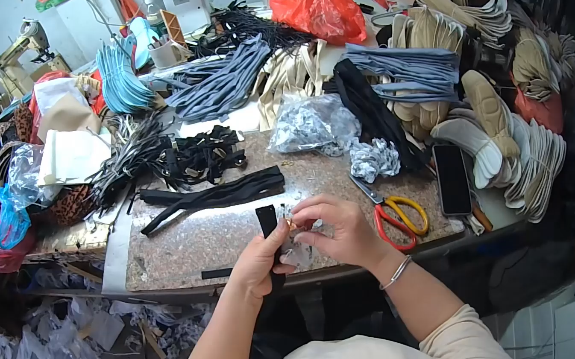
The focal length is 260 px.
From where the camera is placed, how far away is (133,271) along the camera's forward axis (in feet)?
1.42

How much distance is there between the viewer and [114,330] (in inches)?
37.22

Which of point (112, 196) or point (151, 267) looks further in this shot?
point (112, 196)

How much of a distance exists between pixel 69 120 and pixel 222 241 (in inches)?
24.19

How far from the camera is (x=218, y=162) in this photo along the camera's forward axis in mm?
544

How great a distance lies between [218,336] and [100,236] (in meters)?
0.41

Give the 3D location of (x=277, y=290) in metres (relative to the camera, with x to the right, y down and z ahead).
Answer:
(-0.018, 0.244, 0.547)

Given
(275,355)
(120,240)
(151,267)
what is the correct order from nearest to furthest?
(275,355)
(151,267)
(120,240)

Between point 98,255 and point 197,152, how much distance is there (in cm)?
36.9

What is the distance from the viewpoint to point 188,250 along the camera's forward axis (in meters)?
0.46

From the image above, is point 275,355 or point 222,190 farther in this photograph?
point 222,190

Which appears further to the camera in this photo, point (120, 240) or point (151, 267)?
point (120, 240)

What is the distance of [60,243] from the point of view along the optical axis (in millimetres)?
487

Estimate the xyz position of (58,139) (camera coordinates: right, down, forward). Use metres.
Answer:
(-0.620, -0.126, 0.511)

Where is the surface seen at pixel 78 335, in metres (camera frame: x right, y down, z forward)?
(-1.096, 0.832, 0.881)

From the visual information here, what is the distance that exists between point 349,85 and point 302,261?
43.2 centimetres

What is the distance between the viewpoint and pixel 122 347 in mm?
900

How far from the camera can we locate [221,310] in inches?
12.61

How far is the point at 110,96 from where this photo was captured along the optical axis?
2.110 ft

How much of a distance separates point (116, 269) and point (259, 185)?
36.1 cm

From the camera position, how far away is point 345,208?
30.9 cm

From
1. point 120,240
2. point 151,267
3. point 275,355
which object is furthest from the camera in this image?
point 120,240

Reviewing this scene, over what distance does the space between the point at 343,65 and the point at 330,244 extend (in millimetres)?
456
